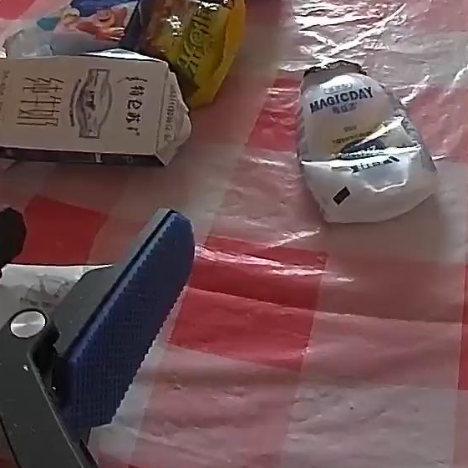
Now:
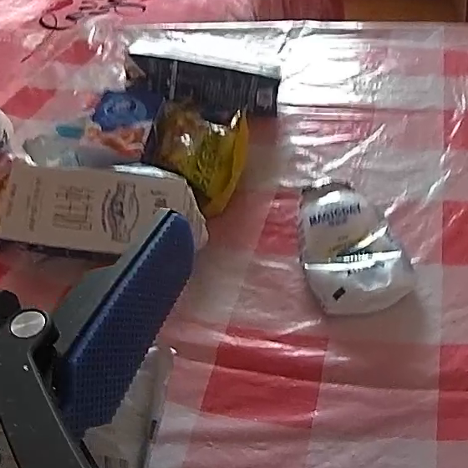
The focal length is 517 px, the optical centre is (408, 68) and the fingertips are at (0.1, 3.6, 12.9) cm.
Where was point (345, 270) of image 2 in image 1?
[351, 167]
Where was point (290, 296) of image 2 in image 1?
[284, 199]
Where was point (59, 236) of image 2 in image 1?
[25, 135]
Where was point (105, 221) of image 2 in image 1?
[73, 113]
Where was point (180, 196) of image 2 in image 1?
[160, 82]
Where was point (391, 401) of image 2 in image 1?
[402, 336]
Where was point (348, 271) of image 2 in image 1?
[355, 168]
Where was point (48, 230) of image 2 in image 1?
[12, 129]
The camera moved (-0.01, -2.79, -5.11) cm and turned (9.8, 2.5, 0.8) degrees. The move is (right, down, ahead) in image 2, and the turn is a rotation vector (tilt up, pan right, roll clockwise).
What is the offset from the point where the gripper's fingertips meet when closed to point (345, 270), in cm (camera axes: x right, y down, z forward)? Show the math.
In image 1: (351, 167)
Lens distortion: too large to triangulate
Estimated depth ≈ 25.9 cm
Right of the camera ≈ -3.4 cm
Down from the camera ≈ 10.7 cm
From the fingertips = (right, down, depth) - fingertips = (-3.4, 10.7, 25.9) - (0.1, 3.6, 12.9) = (-3.5, 7.1, 13.0) cm
Between the fingers? no
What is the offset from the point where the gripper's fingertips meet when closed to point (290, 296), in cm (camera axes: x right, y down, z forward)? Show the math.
In image 1: (284, 199)
Lens distortion: too large to triangulate
Estimated depth ≈ 26.4 cm
Right of the camera ≈ -6.6 cm
Down from the camera ≈ 12.7 cm
From the fingertips = (right, down, depth) - fingertips = (-6.6, 12.7, 26.4) - (0.1, 3.6, 12.9) = (-6.7, 9.1, 13.5) cm
Between the fingers? no
